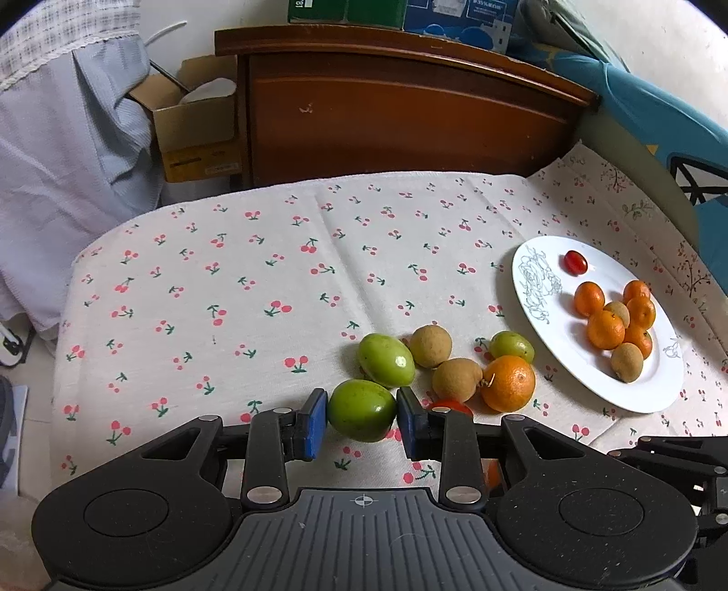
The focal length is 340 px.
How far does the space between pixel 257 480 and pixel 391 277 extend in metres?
0.203

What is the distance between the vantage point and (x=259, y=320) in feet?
0.698

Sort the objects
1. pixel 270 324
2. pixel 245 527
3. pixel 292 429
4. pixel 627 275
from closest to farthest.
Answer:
pixel 245 527 < pixel 292 429 < pixel 270 324 < pixel 627 275

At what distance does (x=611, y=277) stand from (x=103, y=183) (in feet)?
2.090

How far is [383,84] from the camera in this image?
304mm

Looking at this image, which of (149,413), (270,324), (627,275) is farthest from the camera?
(627,275)

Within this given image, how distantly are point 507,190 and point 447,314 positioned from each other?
24.4 cm

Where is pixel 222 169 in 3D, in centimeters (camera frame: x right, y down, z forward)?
(-22.3, -22.6, 46.5)

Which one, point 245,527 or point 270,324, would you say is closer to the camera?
point 245,527

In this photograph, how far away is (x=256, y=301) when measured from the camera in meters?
0.223

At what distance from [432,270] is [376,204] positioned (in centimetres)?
9.5

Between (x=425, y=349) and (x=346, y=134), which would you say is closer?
(x=425, y=349)

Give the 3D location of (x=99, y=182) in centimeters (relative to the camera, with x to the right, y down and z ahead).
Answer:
(-35.9, -17.8, 33.1)

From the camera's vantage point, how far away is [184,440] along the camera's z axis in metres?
0.083

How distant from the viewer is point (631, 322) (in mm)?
239

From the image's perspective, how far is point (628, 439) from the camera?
17.4 centimetres

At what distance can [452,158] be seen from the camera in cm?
39.5

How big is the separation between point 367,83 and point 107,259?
307 millimetres

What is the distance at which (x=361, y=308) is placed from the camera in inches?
9.05

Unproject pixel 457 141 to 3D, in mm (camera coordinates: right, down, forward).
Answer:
(117, -216, 375)

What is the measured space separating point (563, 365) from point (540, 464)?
16.3 cm

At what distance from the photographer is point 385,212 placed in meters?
0.306

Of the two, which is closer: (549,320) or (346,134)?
(549,320)
